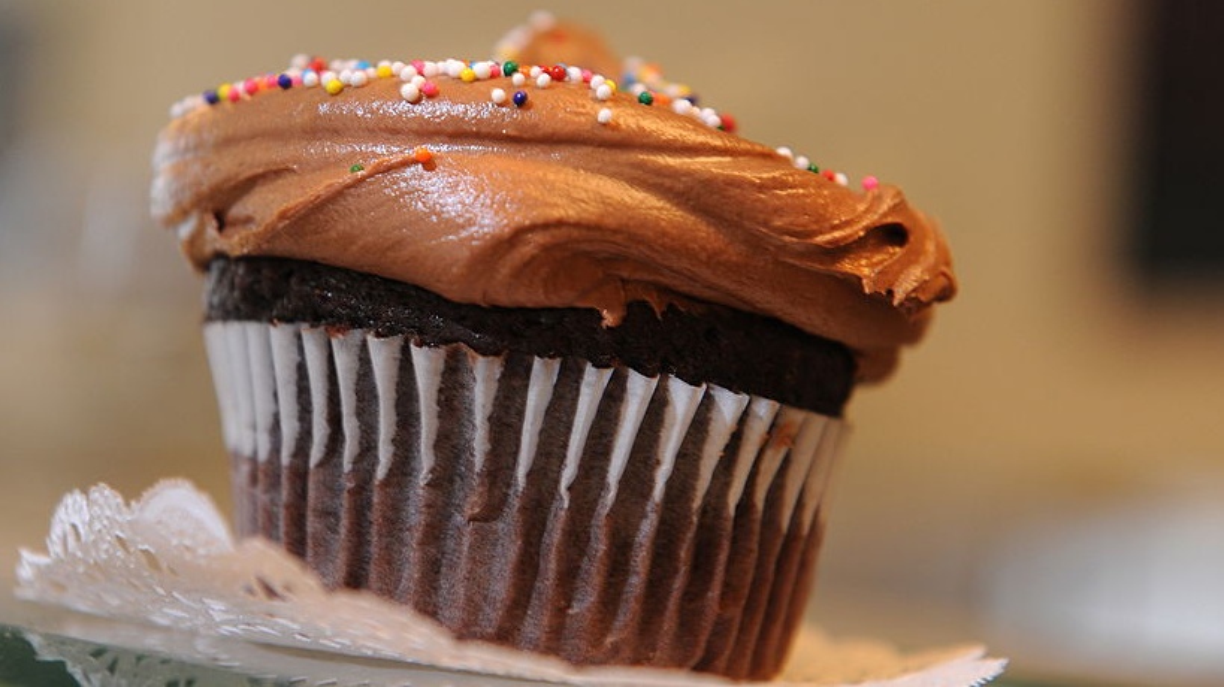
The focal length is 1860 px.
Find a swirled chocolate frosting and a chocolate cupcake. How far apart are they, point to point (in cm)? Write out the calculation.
Swirled chocolate frosting: at (541, 199), depth ≈ 17.6 cm
Chocolate cupcake: at (537, 342), depth ≈ 18.5 cm
Offset across the image ≈ 1.4 cm
Depth offset = 18.5 - 17.6 = 0.9 cm
Straight-line distance = √(offset across the image² + depth offset²) = √(1.4² + 0.9²) = 1.7 cm
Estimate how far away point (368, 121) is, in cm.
18.5
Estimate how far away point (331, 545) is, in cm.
19.9
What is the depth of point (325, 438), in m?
0.197
